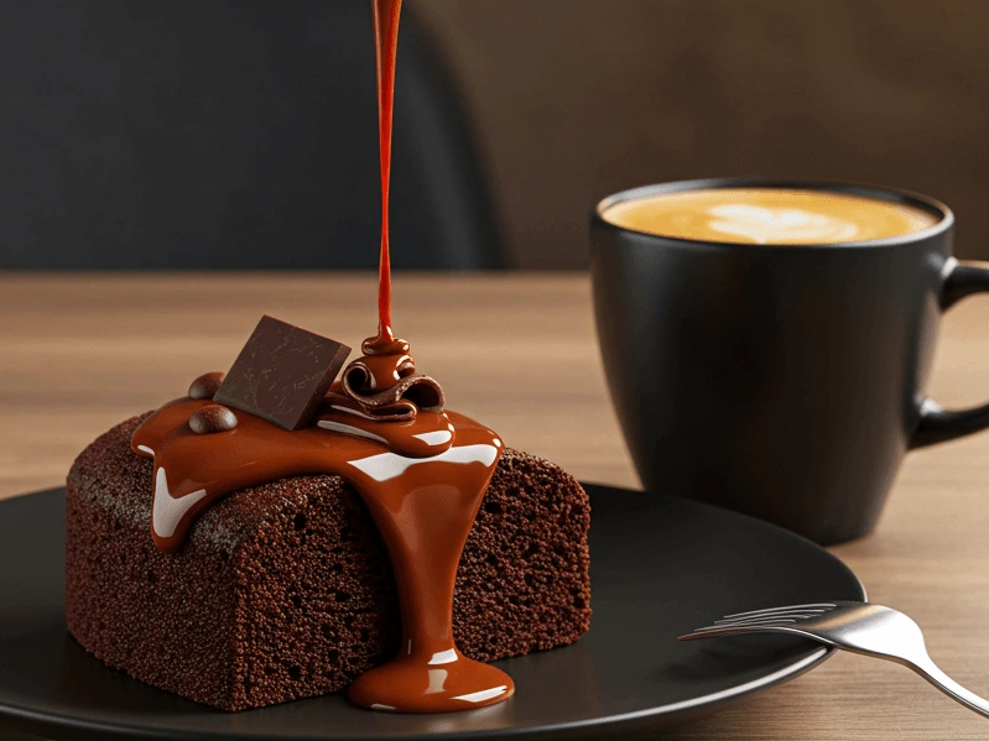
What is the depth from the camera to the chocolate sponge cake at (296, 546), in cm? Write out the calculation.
Edge pixels: (66, 549), (589, 602)
True size across the line of sight: about 11.9 cm
Apparent size = sqrt((589 - 66)^2 + (602 - 549)^2) = 526 px
Focal length: about 3870 px
Distance = focal length * true size / apparent size = 3870 * 11.9 / 526 = 87.6 cm
